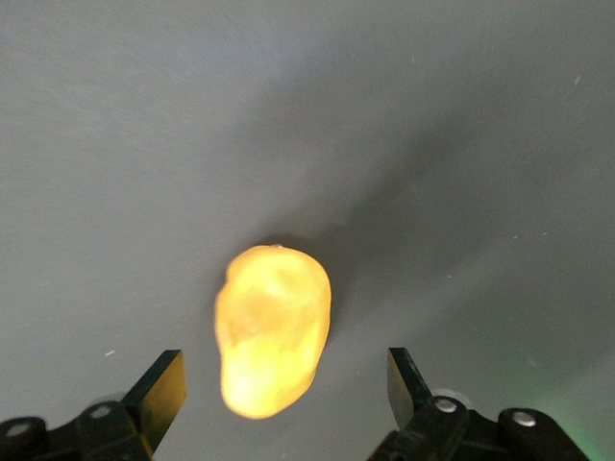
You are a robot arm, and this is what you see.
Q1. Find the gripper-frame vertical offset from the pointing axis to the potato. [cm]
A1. From the hand camera's perspective, the potato is offset from the gripper centerline by 1.5 centimeters up.

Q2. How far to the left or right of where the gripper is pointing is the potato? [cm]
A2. The left/right displacement of the potato relative to the tool tip is 0.7 centimeters to the left.

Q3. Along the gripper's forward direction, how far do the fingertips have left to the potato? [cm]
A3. Only counting the approach direction, the potato is forward of the fingertip plane by 1.6 centimeters.

